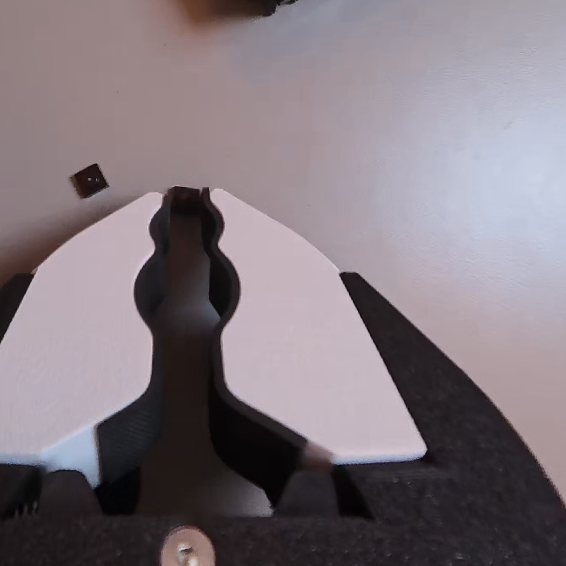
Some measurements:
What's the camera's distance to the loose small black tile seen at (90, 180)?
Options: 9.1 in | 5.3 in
5.3 in
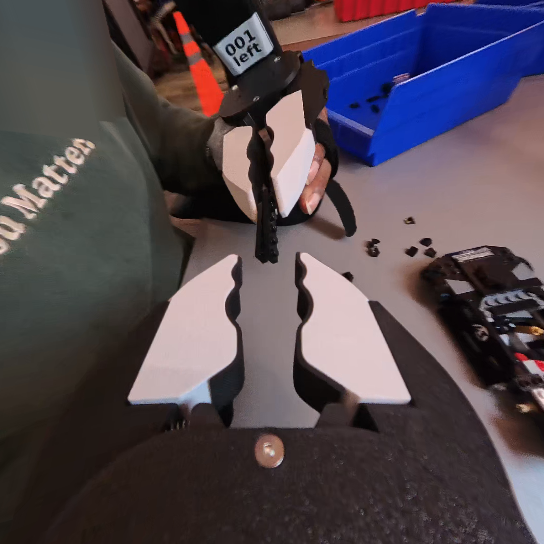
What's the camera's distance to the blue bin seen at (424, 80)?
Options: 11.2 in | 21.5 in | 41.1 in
11.2 in
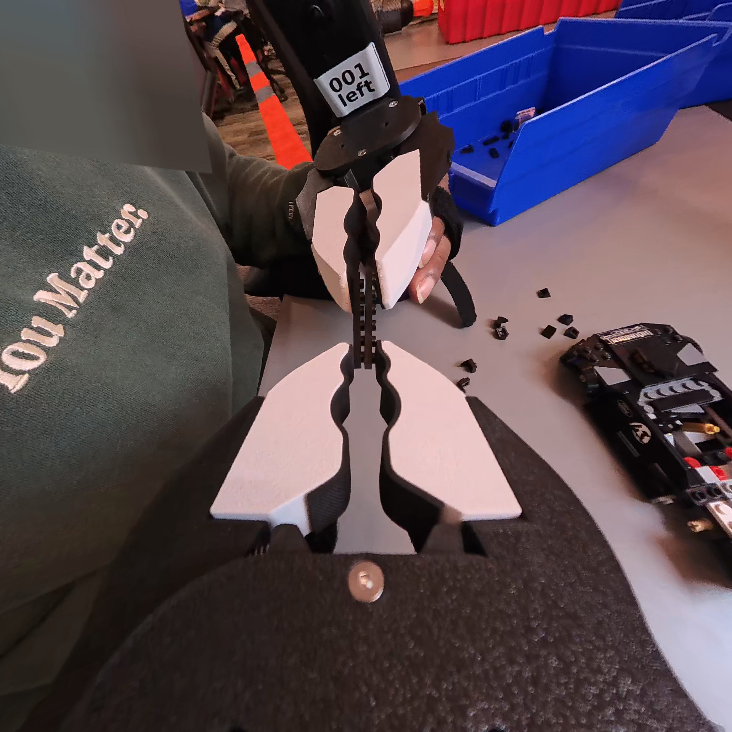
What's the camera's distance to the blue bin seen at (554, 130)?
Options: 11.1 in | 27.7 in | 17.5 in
11.1 in
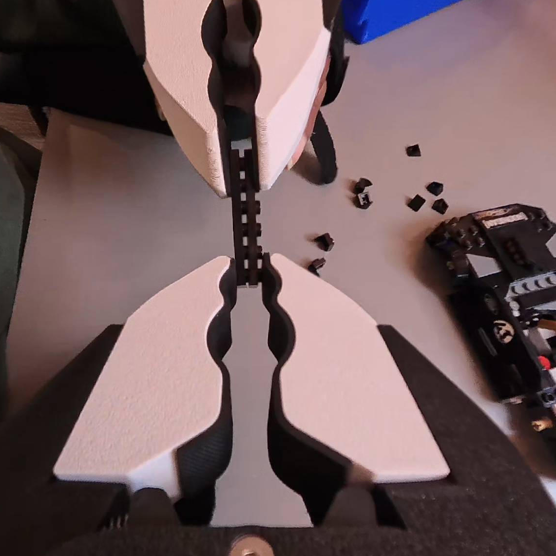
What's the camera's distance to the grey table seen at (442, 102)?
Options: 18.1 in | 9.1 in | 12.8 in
12.8 in
